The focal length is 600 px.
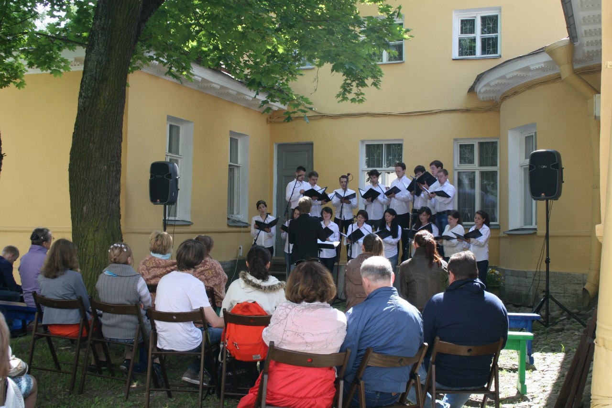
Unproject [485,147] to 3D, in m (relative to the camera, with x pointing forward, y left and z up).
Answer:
(12.58, -3.78, 1.20)

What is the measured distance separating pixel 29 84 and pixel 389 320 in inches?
347

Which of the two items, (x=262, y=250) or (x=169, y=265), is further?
(x=169, y=265)

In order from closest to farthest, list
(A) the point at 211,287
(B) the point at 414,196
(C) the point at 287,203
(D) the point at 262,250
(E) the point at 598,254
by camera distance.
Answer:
(D) the point at 262,250, (A) the point at 211,287, (E) the point at 598,254, (B) the point at 414,196, (C) the point at 287,203

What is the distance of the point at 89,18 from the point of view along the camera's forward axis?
26.6 feet

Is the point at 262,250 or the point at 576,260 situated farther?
the point at 576,260

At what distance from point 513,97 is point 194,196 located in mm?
6163

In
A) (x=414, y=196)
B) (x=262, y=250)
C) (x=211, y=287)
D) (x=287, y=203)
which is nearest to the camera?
(x=262, y=250)

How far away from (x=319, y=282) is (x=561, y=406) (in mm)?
2029

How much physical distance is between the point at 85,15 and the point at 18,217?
13.1ft

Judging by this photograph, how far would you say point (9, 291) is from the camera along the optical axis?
300 inches

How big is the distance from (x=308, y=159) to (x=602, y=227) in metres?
10.8

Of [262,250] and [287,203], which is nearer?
[262,250]

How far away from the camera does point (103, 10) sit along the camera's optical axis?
6.41m

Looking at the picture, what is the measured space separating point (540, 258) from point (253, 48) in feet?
18.9

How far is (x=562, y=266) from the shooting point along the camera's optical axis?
9.39 m

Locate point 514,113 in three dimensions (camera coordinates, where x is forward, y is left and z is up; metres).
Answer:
(10.84, -3.79, 1.64)

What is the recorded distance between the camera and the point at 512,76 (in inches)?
406

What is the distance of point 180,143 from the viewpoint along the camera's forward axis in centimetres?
1126

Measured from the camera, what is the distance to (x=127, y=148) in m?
9.57

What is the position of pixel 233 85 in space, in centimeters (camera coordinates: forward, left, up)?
(1180, 144, 234)

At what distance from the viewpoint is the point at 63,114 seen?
995cm

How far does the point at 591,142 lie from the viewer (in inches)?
349
